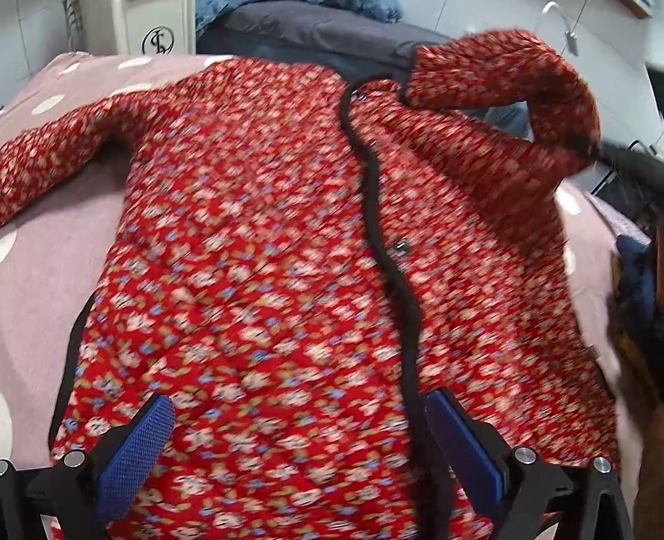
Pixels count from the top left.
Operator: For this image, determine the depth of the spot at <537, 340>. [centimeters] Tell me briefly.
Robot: From the viewpoint of this photo, the spot at <537, 340> is 23.4 centimetres away.
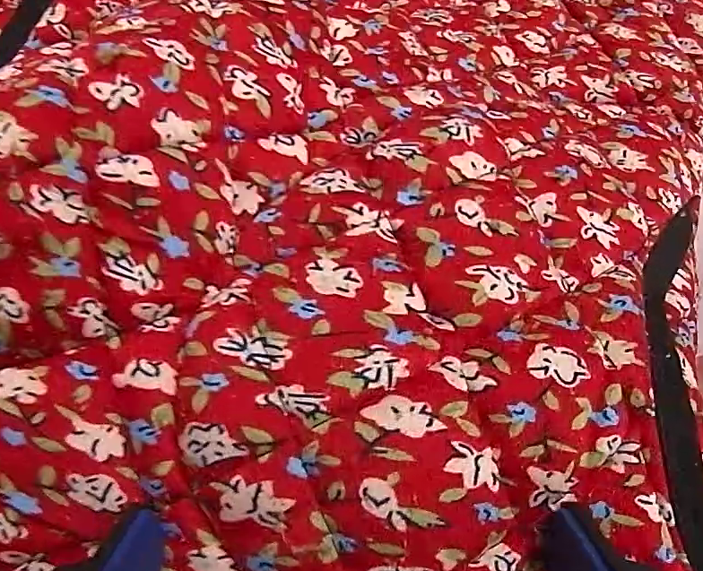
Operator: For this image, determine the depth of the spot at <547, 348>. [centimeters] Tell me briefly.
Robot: From the viewpoint of this photo, the spot at <547, 348> is 12.3 centimetres away.
